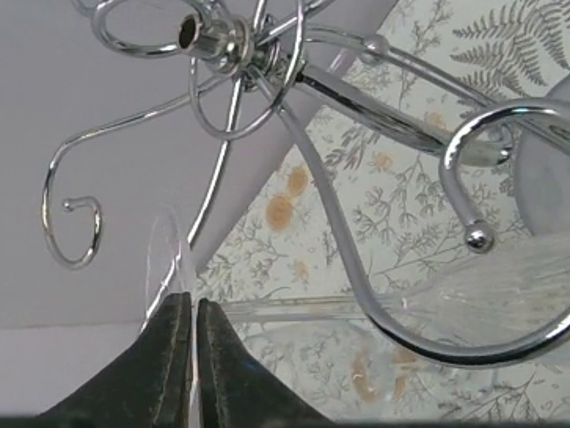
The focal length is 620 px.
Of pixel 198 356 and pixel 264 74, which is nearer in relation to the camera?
pixel 198 356

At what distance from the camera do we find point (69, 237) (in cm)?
61.0

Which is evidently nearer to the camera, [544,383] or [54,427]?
[54,427]

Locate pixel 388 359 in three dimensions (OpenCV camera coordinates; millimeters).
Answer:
(87, 125, 539)

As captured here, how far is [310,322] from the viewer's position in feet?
2.00

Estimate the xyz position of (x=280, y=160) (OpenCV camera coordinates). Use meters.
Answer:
(-0.006, -0.056, 0.659)

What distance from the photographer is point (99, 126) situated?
52.8 centimetres

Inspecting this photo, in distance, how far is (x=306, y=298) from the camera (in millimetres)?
598

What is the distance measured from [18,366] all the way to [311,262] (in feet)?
1.13

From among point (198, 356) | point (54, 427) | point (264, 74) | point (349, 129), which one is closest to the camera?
point (54, 427)

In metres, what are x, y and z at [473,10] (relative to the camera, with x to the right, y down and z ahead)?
(0.144, -0.158, 0.504)

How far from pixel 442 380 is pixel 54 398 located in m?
0.41

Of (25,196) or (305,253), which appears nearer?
(25,196)

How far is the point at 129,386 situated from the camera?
0.09 meters

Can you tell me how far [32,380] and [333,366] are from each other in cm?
33.1

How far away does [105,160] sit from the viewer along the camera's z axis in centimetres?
56.0

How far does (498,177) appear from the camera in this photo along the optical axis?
0.48 metres

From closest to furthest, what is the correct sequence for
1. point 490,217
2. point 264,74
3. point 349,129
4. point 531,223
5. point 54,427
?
point 54,427, point 264,74, point 531,223, point 490,217, point 349,129

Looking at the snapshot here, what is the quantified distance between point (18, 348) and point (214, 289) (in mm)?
236

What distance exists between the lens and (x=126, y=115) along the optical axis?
1.749ft

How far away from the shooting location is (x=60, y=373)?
0.67m

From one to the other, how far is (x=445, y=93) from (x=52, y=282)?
0.44 metres

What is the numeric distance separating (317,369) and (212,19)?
1.529 ft
